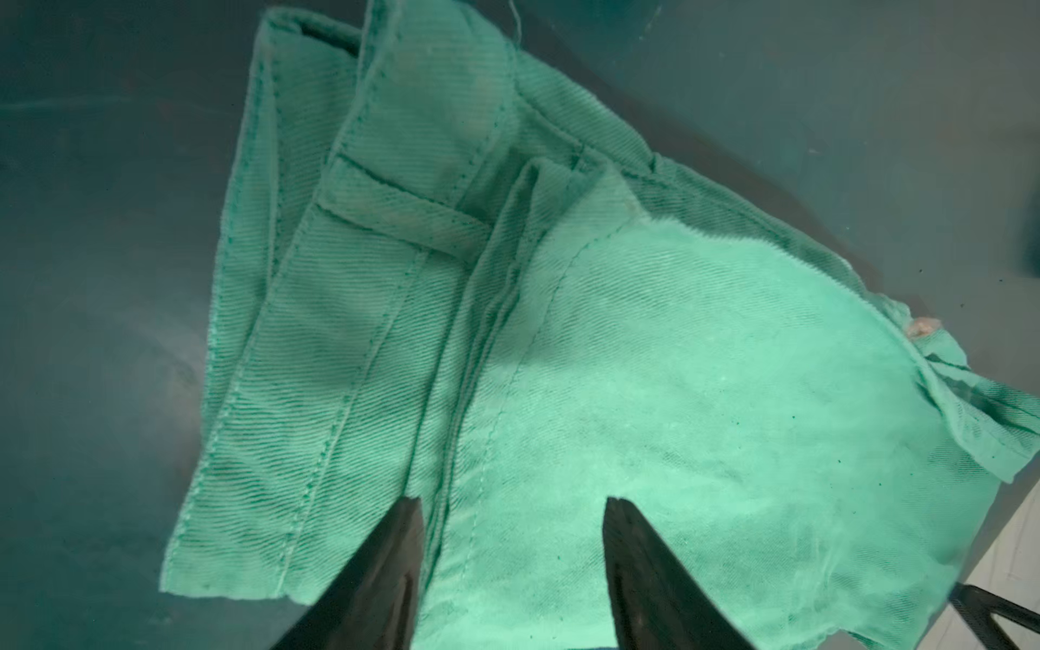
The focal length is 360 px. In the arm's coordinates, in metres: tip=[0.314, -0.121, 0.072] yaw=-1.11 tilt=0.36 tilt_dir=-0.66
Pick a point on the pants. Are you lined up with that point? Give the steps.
Pants: at (674, 366)
Going straight down, the gripper lands at: (478, 426)
Offset right in the image: about 0.081 m
Offset up in the image: about 0.013 m
Image right, in the arm's axes = (cos(yaw), sin(yaw)) = (cos(-1.11), sin(-1.11)) = (0.445, -0.896)
Image up, in the arm's axes = (-sin(yaw), cos(yaw)) = (0.896, 0.445)
Move = offset right * image right + offset up * image up = 0.081 * (0.445, -0.896) + 0.013 * (0.896, 0.445) = (0.048, -0.067) m
Goal = tip + move = (0.314, -0.121) + (0.048, -0.067) = (0.362, -0.188) m
Length of the move = sqrt(0.048^2 + (-0.067)^2) = 0.082 m
Lined up (within 0.02 m)? 0.082 >= 0.02, so no
